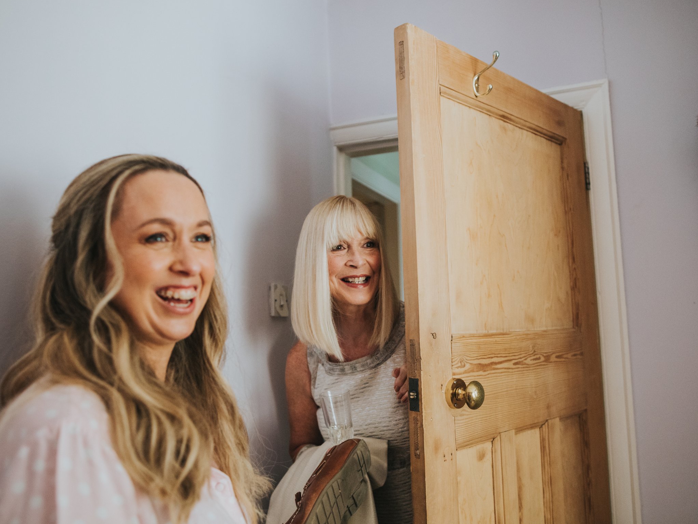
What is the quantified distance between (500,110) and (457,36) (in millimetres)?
713

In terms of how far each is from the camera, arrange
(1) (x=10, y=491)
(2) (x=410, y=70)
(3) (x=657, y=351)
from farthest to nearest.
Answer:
1. (3) (x=657, y=351)
2. (2) (x=410, y=70)
3. (1) (x=10, y=491)

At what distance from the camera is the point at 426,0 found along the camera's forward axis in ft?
7.58

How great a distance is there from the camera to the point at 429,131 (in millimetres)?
1431

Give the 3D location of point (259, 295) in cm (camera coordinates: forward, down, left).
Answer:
(181, 11, 29)

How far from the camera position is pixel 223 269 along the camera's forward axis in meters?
1.61

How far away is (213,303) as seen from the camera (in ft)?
3.50

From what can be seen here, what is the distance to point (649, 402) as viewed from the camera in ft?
6.23

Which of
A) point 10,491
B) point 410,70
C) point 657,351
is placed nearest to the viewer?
point 10,491

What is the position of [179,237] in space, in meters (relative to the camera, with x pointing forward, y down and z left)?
(0.90, -0.04, 0.28)

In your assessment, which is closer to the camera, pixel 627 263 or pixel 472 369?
pixel 472 369

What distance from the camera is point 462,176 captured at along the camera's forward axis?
1529mm

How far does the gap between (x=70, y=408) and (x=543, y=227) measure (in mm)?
1503

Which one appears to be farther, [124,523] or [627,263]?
[627,263]

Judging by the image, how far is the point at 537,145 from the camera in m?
1.84

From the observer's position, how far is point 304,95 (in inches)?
87.0

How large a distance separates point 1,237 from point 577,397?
1.68m

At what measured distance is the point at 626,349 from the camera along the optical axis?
1.93 m

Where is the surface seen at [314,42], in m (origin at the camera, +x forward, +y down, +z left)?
(2.34, -0.93, 0.14)

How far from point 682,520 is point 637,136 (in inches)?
52.7

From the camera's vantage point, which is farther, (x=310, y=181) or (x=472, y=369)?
(x=310, y=181)

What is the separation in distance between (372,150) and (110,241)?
1.69 meters

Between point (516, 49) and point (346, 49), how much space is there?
0.72 metres
